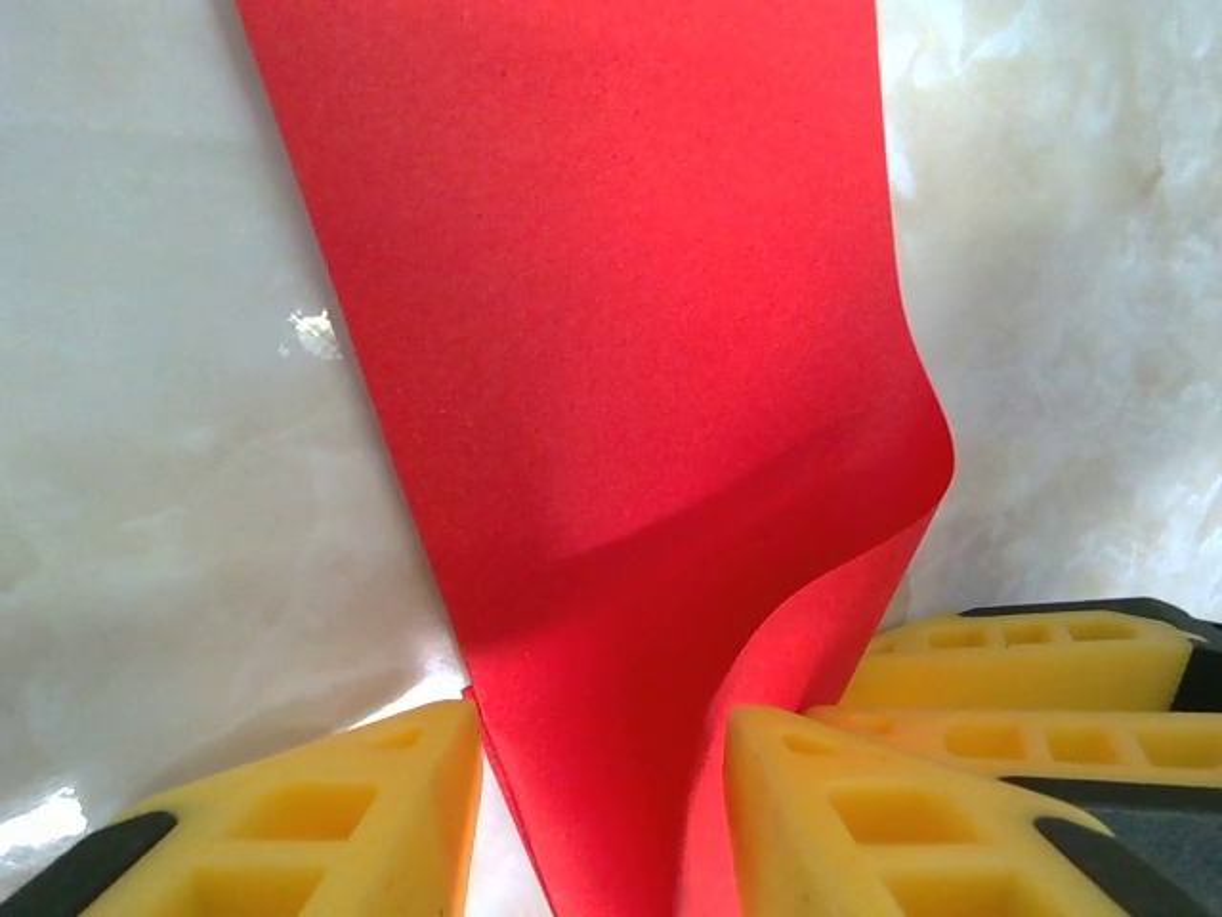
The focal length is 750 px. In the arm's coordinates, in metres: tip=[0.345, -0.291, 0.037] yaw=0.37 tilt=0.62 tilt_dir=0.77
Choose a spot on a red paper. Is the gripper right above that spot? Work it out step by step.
Red paper: at (604, 218)
Going straight down, the gripper lands at: (532, 673)
Error right in the picture ≈ 0.011 m
Error up in the picture ≈ 0.064 m
Picture right, in the arm's axes = (cos(yaw), sin(yaw)) = (cos(0.37), sin(0.37)) = (0.932, 0.362)
Picture up, in the arm's axes = (-sin(yaw), cos(yaw)) = (-0.362, 0.932)
Move = error right × picture right + error up × picture up = 0.011 × (0.932, 0.362) + 0.064 × (-0.362, 0.932) = (-0.013, 0.064) m
Goal = tip + move = (0.345, -0.291) + (-0.013, 0.064) = (0.332, -0.227) m
Distance to move = √((-0.013)² + 0.064²) = 0.065 m
Lined up (within 0.02 m)? 0.065 ≥ 0.02, so no
